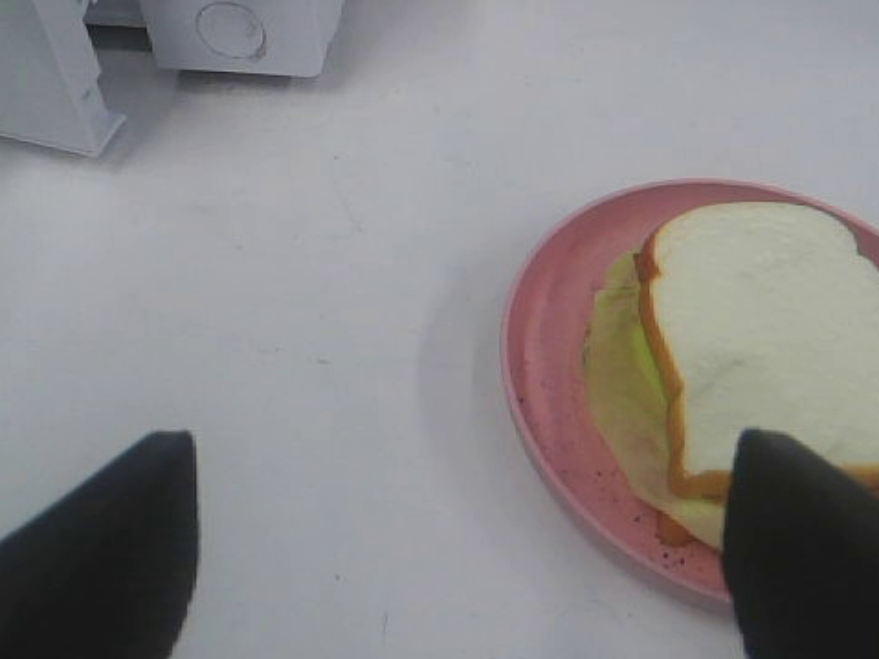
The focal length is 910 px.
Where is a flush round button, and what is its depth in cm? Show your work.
Position in the image: (232, 28)
Opposite edges: (197, 30), (263, 30)
Size in pixels = 263 - 197 = 66 px
Real size: about 3.6 cm
Depth = focal length * real size / size in pixels = 910 * 3.6 / 66 = 49.6 cm
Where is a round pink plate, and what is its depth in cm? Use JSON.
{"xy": [545, 322], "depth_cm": 42.1}
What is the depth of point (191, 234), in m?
0.463
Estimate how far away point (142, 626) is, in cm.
10.0
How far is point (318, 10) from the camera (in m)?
0.489
